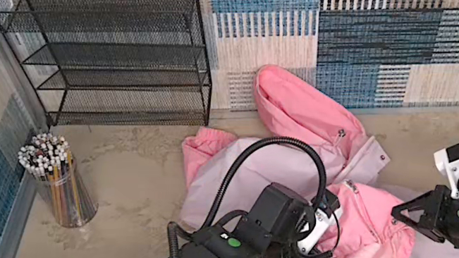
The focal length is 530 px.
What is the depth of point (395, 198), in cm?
84.3
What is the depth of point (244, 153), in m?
0.705
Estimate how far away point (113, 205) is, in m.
1.075
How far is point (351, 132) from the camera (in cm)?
116.9
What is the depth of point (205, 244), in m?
0.613
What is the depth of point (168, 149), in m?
1.164
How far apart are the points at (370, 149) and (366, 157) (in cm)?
2.3
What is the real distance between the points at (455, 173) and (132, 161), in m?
0.679
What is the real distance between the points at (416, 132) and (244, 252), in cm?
68.7
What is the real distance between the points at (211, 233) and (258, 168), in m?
0.433
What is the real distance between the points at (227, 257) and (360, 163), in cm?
52.1
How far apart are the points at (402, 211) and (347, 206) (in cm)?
8.6
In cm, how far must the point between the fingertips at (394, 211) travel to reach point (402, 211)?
1.6
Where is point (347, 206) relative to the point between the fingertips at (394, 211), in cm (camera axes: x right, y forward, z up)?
-7.4, -0.1, 0.8
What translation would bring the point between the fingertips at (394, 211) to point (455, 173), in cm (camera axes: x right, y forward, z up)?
8.2, -4.0, 6.0
